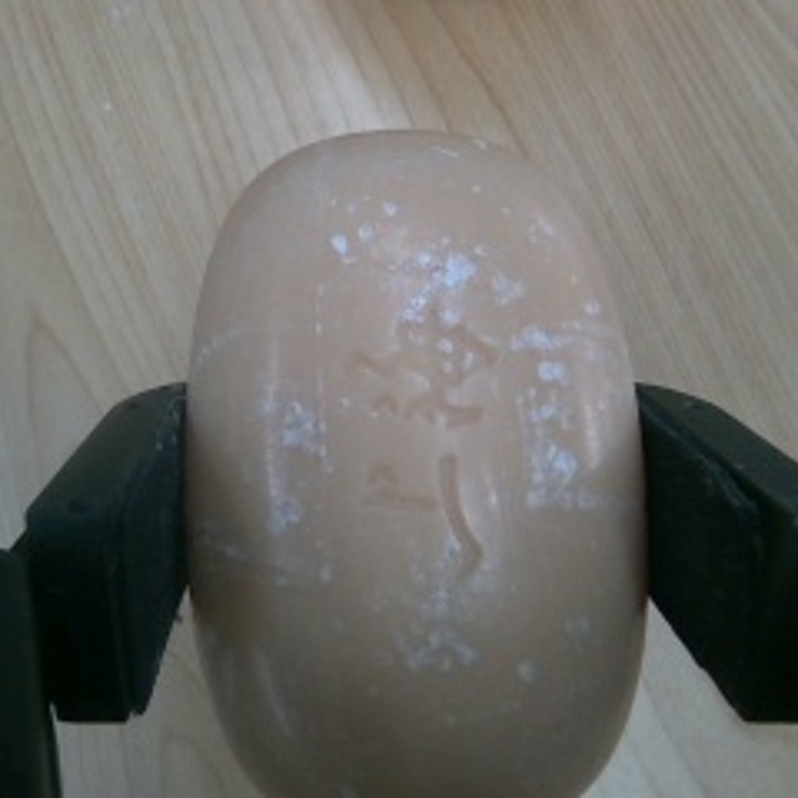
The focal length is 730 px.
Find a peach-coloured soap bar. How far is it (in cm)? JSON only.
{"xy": [417, 536], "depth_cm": 7.3}
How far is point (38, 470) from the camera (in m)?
0.163
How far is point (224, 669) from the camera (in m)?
0.080
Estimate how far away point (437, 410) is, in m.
0.076
